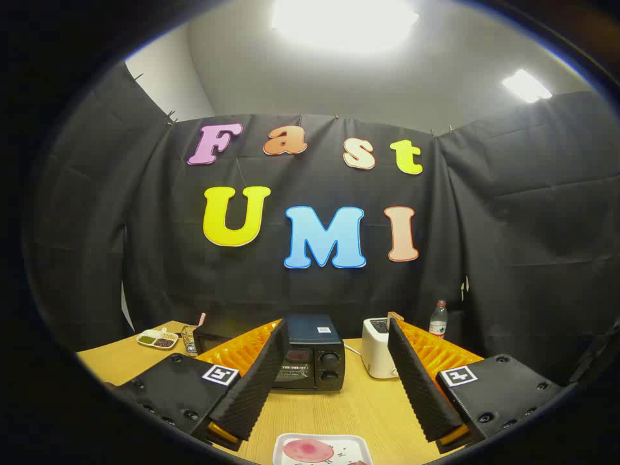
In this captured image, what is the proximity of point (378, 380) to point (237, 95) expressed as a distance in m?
2.30

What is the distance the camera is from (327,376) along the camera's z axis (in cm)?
33.7

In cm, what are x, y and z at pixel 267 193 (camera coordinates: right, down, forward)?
(-19.8, -20.3, 92.8)

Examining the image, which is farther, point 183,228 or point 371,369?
point 183,228

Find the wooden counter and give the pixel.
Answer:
[365,407]

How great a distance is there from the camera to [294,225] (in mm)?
892

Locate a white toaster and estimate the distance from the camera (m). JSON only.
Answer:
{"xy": [378, 349], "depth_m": 0.413}

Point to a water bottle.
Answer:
(438, 320)

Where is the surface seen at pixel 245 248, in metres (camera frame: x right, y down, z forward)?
(-0.283, 0.079, 0.868)

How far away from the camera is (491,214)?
23.92 inches

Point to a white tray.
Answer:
(345,444)

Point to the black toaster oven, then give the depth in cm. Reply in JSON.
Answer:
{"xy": [312, 354], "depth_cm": 35.9}

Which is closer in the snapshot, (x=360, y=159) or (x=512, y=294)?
(x=512, y=294)

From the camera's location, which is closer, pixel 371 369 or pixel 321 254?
pixel 371 369

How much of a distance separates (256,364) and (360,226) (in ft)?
2.82

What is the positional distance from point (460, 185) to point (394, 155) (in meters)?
0.40

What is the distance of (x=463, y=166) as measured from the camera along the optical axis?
776 mm

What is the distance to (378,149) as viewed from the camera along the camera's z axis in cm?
100.1

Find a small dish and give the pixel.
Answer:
[157, 338]

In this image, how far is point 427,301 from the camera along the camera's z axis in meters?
0.80

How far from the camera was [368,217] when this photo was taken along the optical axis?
0.91m

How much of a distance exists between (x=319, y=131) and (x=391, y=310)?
1113 mm

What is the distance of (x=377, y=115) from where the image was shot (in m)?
1.25
